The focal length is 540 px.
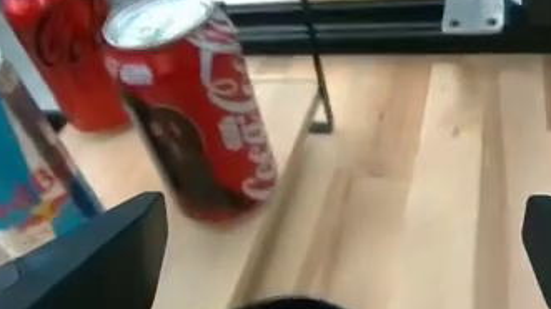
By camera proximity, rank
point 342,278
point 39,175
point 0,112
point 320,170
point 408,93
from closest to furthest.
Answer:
point 0,112 → point 39,175 → point 342,278 → point 320,170 → point 408,93

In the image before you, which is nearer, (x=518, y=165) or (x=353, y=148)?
(x=518, y=165)

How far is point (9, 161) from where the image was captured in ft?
0.786

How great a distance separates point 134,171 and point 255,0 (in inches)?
12.37

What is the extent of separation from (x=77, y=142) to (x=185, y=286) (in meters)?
0.174

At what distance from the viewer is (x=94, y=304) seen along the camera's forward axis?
79 mm

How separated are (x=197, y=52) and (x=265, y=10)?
0.333m

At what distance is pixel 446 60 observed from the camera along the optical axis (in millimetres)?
455

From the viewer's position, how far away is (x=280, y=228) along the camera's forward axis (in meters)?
0.364

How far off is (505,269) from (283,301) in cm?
20.8

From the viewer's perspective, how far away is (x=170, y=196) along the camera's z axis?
343mm

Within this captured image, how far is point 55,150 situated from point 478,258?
0.237 metres

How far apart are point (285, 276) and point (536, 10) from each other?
0.290 m

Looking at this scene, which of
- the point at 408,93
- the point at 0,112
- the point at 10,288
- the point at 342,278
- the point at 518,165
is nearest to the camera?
the point at 10,288

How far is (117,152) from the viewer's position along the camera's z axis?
39.2cm

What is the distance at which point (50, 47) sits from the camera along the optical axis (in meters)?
0.351

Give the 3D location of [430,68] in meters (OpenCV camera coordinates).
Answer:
(0.133, -0.073, 0.453)

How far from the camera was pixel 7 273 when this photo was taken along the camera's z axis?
0.237 feet

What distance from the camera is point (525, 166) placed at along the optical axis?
0.353m

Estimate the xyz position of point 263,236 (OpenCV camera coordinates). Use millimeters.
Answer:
(-6, 47, 316)

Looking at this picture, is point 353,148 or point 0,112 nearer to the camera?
point 0,112

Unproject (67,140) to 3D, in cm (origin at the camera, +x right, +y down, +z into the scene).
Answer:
(-15.8, -1.1, 41.6)

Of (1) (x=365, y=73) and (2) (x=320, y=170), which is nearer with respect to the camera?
(2) (x=320, y=170)
